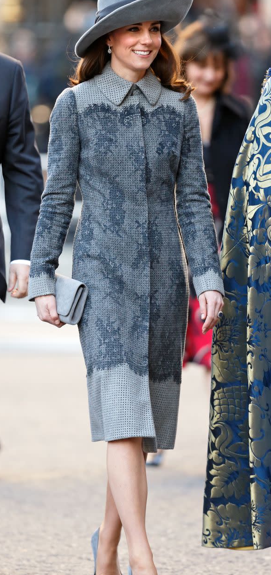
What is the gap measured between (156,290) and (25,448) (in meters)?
5.37

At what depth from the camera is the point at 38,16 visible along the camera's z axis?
89.0ft

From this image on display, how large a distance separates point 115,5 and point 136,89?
24 centimetres

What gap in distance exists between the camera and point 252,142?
7259mm

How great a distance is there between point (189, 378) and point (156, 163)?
31.6 ft

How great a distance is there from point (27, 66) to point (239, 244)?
17.4 meters

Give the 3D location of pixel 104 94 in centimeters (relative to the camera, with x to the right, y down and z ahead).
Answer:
(-9, -53, 736)

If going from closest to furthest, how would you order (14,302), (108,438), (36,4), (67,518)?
(108,438) → (67,518) → (14,302) → (36,4)

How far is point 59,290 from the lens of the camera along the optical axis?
735cm

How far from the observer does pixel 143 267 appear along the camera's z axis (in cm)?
730

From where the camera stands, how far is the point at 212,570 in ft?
27.5

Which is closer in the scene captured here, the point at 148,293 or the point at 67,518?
the point at 148,293

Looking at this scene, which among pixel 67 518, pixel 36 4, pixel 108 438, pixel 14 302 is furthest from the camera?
pixel 36 4

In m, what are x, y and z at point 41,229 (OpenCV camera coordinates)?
(-0.26, -0.16, 7.43)

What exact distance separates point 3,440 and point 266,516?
19.3 feet

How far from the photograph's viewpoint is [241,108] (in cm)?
1143

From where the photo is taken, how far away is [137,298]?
24.0ft

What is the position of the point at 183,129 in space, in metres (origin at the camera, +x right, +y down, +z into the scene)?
(0.13, -0.44, 7.49)

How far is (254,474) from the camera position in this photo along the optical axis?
23.8 feet

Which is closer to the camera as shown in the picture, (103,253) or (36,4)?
(103,253)

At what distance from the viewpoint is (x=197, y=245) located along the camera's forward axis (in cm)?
746

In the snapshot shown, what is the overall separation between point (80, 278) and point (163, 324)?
0.87 feet
